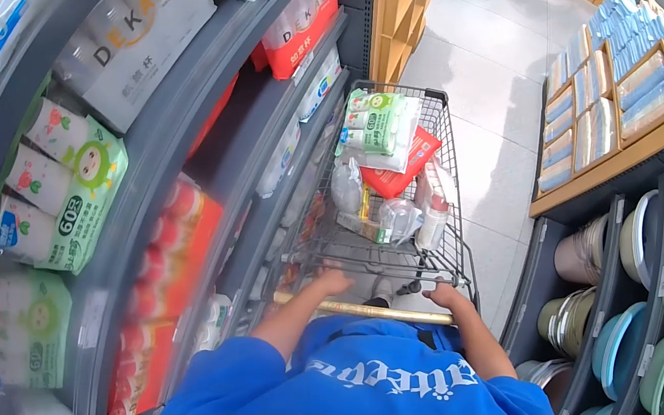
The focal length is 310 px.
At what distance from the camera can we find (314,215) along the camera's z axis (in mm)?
1477

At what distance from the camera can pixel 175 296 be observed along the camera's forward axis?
58.9cm

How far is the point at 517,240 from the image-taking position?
163.9 centimetres

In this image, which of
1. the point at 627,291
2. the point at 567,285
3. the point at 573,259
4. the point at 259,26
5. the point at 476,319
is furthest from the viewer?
the point at 567,285

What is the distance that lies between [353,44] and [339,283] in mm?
799

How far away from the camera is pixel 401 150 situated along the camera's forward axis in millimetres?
1072

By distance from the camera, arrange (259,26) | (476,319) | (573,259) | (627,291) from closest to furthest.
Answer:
(259,26)
(476,319)
(627,291)
(573,259)

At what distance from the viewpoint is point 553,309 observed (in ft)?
3.97

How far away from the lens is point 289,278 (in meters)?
1.41

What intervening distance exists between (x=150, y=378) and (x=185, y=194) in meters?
0.46

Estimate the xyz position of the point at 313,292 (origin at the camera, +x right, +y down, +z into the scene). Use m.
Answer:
(-0.041, 0.182, 0.656)

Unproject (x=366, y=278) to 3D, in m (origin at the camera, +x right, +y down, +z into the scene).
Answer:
(0.180, 0.379, 1.621)

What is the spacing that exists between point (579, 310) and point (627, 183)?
591 mm

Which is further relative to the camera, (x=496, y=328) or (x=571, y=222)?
(x=496, y=328)

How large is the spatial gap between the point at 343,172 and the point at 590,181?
1.10m

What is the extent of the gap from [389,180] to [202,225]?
0.72 meters

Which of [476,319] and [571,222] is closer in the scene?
[476,319]

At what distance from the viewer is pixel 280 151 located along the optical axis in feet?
3.04

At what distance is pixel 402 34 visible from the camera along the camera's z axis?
134.9 centimetres

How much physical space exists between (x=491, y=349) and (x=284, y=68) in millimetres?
783

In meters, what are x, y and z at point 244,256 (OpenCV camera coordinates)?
(-0.286, 0.161, 0.986)

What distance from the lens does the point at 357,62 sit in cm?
109.0

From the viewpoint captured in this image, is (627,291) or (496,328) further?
(496,328)
